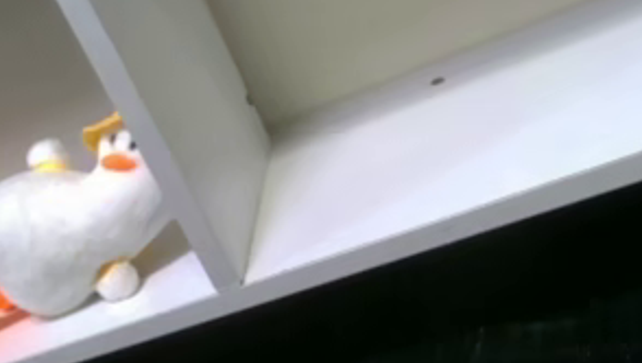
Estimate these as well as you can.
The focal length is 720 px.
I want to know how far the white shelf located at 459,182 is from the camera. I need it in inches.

~12.9 in

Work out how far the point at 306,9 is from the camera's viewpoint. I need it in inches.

~18.3 in

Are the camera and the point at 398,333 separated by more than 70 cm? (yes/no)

no

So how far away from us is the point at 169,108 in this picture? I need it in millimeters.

~312 mm

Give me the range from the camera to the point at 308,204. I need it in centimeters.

~36.7 cm

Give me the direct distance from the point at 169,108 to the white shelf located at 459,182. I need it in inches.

~5.2 in

